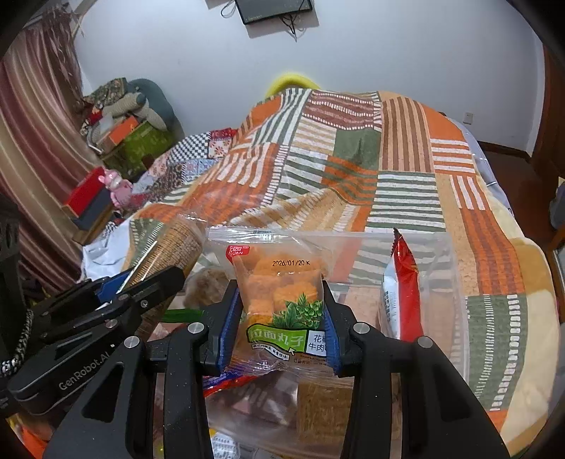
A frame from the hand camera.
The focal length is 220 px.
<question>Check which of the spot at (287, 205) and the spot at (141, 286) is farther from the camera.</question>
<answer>the spot at (287, 205)</answer>
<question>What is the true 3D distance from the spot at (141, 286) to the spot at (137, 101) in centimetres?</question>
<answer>160.0cm</answer>
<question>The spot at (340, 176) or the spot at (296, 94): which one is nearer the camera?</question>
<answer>the spot at (340, 176)</answer>
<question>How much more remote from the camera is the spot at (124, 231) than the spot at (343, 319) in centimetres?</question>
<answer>52.1cm</answer>
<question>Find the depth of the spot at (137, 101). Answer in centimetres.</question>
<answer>106.8cm</answer>
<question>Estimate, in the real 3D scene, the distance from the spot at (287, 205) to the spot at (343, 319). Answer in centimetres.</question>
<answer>25.2cm</answer>
